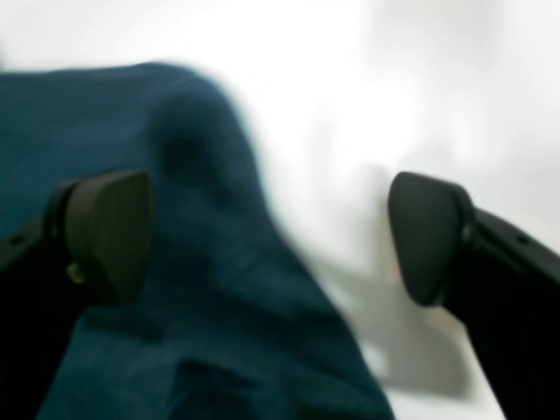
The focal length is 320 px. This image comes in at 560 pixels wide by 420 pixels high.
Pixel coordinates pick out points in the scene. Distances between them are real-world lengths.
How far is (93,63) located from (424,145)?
17.3 cm

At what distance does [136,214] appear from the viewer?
0.275 ft

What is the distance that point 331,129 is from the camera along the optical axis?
141 mm

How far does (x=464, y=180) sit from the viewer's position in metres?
0.127

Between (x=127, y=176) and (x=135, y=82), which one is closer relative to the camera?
(x=127, y=176)

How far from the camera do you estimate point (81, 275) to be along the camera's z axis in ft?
0.225

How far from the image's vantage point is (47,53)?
176 mm

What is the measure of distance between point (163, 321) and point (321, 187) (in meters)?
0.081

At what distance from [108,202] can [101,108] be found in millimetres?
74

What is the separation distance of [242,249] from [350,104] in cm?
8.0

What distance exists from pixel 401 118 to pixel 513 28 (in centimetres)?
5.5

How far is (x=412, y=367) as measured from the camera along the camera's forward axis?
4.81 inches

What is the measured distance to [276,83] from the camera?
14.8 centimetres

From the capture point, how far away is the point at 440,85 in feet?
0.437

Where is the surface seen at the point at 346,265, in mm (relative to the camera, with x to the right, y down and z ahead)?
(27, 23, 132)

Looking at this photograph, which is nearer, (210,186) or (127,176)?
(127,176)

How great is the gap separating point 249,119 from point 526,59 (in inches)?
4.44

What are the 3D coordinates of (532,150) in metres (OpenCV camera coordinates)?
(0.095, -0.022, 0.124)

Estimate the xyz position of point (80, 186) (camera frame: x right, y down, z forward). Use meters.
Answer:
(-0.044, -0.005, 0.069)

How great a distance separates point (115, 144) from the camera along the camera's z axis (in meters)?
0.120
